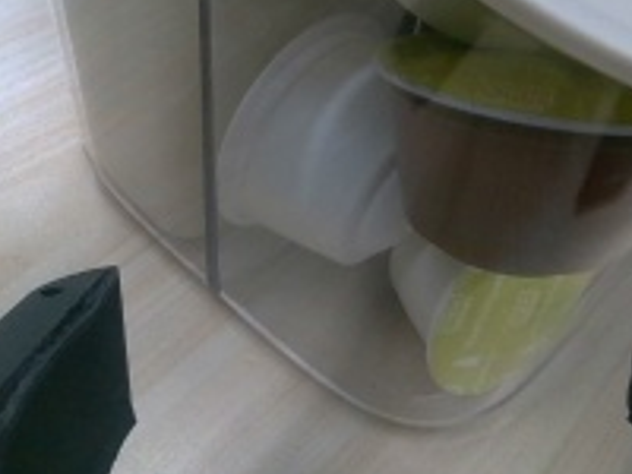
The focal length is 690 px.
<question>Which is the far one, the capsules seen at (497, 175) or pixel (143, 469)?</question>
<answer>Pixel (143, 469).</answer>
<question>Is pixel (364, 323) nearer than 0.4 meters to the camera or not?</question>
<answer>Yep.</answer>
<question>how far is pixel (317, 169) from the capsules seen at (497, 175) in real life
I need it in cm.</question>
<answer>4.2 centimeters.</answer>
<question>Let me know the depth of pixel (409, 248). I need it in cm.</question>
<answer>15.2 centimeters.</answer>
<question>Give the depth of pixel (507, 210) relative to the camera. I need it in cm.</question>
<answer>10.2 centimeters.</answer>
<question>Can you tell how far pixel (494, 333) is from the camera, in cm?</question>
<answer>15.2 centimeters.</answer>
